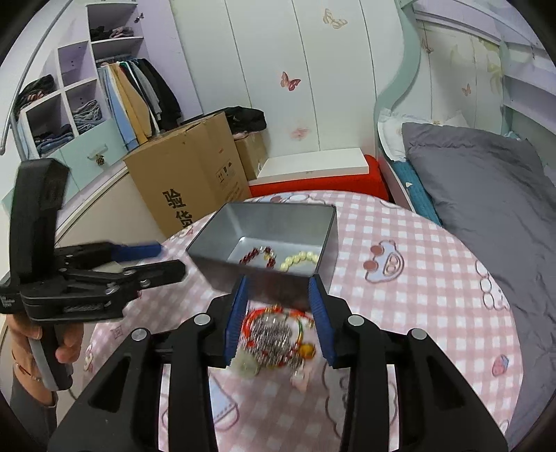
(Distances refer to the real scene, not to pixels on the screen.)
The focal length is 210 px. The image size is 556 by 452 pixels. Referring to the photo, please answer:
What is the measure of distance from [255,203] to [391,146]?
106.7cm

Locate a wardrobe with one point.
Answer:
[87,97]

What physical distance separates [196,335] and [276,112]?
1.390m

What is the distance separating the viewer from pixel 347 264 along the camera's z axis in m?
0.238

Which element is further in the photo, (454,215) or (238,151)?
(238,151)

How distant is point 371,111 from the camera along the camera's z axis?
3.606 feet

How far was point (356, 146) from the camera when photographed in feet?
4.189

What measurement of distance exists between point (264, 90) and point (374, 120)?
0.705 meters

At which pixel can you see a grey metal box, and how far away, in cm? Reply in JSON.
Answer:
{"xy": [330, 236], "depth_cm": 19.6}

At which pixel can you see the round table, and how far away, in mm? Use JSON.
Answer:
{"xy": [434, 278], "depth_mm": 188}

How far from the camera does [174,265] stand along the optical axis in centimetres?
14.8

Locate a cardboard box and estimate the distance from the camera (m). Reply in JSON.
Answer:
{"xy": [188, 181], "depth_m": 0.810}

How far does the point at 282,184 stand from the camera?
1175 millimetres

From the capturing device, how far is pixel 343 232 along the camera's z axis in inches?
10.90

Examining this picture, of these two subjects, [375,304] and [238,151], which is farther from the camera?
[238,151]

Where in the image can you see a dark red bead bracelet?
(253, 253)

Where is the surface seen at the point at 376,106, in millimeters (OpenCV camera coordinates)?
(600, -730, 1056)

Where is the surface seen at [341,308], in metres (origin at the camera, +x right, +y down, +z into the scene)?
(0.028, 0.035, 0.086)

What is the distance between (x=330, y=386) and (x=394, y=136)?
4.041 feet

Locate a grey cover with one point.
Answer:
(487,195)

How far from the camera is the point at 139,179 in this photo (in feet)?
2.787

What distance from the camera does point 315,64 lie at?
3.215ft

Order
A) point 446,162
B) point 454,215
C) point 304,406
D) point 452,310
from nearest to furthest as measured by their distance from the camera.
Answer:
point 304,406
point 452,310
point 454,215
point 446,162
